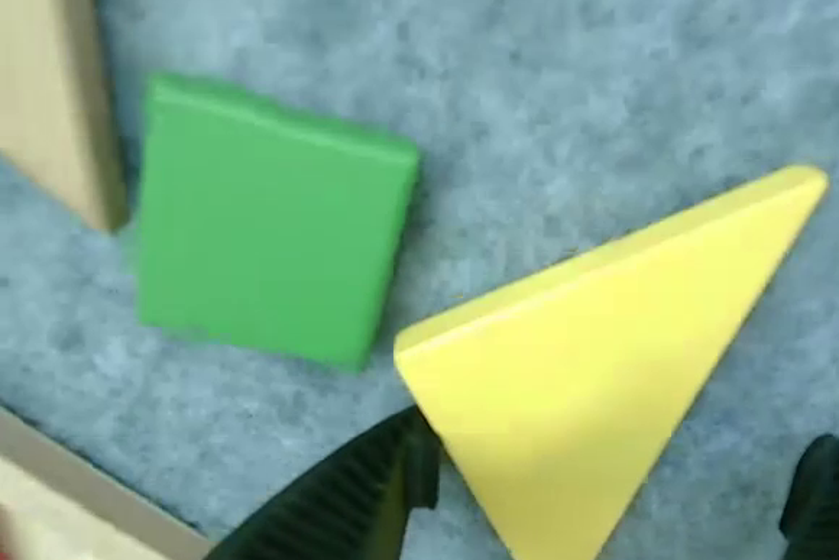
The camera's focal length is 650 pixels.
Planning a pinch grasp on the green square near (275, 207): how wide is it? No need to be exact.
3 centimeters
